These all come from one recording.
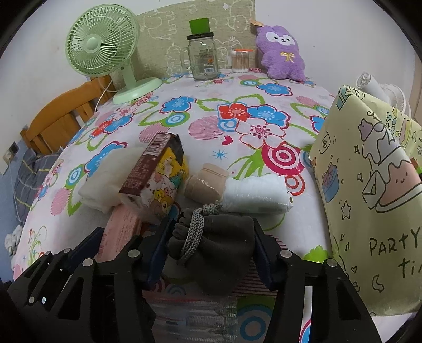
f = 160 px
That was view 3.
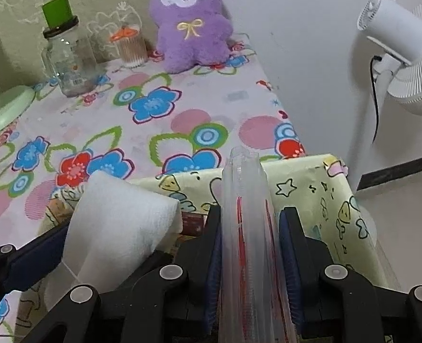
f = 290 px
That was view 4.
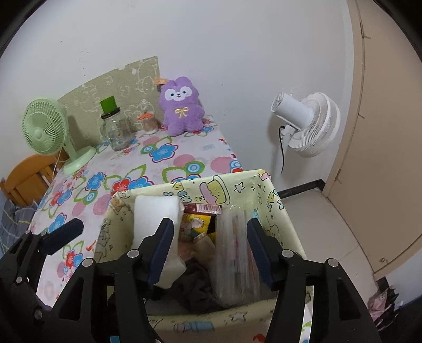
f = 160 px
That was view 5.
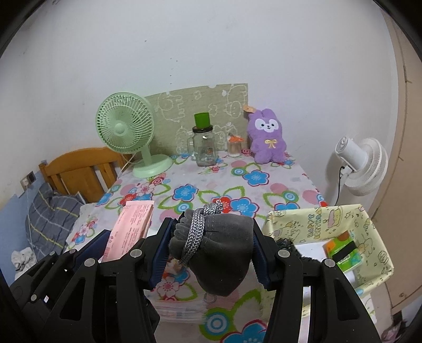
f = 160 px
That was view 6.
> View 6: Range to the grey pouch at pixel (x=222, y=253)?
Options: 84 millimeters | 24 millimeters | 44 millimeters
84 millimeters
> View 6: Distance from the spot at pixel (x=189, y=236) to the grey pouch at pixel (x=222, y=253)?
21 millimeters.
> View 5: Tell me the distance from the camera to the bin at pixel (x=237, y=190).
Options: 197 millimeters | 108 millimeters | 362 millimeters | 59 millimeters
197 millimeters
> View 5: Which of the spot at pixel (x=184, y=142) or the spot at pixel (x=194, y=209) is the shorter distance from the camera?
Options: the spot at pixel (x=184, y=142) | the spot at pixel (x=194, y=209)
the spot at pixel (x=194, y=209)
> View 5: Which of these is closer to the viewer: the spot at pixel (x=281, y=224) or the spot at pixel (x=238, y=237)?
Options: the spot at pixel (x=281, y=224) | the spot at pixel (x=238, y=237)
the spot at pixel (x=281, y=224)
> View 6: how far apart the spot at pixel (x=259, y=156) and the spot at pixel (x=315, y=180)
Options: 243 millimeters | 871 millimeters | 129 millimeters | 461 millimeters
461 millimeters
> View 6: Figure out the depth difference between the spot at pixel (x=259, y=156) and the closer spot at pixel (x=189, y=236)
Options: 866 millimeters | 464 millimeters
464 millimeters
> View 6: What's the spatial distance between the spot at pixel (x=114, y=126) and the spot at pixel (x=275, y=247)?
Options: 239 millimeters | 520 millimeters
520 millimeters
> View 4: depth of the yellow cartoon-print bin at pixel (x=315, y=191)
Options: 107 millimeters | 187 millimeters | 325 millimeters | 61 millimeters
187 millimeters
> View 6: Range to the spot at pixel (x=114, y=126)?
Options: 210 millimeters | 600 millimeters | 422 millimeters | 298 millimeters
422 millimeters
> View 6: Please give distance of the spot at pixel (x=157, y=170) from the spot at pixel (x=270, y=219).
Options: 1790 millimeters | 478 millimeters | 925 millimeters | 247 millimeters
478 millimeters
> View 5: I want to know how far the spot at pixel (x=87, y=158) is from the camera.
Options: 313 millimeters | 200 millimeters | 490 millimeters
490 millimeters
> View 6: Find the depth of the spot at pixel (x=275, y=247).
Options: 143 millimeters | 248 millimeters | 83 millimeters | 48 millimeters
83 millimeters
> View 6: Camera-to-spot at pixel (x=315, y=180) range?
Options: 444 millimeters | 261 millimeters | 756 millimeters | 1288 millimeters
756 millimeters
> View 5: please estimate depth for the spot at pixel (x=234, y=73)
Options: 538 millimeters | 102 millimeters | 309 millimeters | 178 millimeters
538 millimeters
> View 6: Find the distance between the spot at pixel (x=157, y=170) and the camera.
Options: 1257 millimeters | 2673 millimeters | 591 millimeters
591 millimeters
